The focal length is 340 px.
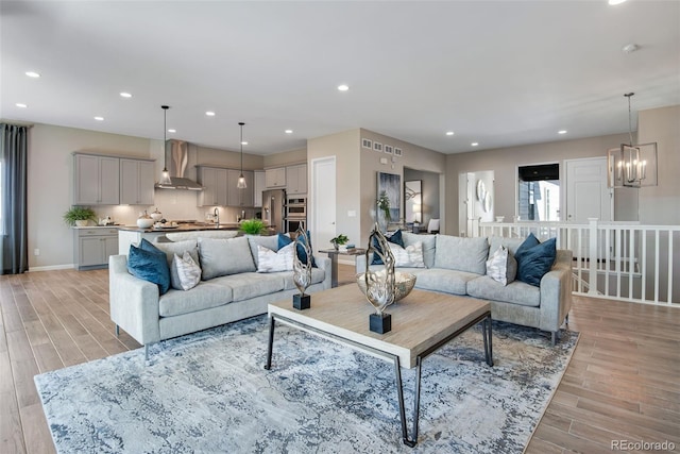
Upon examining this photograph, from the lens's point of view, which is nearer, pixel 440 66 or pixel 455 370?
pixel 455 370

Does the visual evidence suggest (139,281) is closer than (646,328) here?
Yes

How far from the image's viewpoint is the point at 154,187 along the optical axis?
25.6 ft

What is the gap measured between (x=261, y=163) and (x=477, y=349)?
8.47 m

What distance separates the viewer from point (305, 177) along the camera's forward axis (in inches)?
319

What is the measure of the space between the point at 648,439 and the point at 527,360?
0.87 meters

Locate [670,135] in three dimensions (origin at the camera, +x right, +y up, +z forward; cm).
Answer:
(515, 142, 527)

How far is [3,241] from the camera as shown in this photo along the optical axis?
6.12 meters

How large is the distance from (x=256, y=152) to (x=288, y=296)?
22.2 feet

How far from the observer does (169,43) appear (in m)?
3.25

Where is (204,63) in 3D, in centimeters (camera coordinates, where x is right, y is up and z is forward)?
(-148, 179, 370)

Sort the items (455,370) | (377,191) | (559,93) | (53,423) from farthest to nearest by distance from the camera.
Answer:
(377,191) > (559,93) > (455,370) > (53,423)

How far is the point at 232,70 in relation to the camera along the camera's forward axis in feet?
12.8

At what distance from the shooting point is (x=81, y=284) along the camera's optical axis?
5344 millimetres

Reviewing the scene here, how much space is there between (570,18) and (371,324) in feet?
10.1

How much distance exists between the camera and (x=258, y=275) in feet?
11.6

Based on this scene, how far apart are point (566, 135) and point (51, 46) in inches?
345

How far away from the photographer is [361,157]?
6.60m

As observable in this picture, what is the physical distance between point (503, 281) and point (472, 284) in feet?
0.91

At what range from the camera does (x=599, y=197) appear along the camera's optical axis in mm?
7516

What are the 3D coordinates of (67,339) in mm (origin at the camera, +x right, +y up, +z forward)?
(-2454, -1014, 3045)

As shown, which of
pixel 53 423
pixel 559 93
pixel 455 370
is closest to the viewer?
pixel 53 423
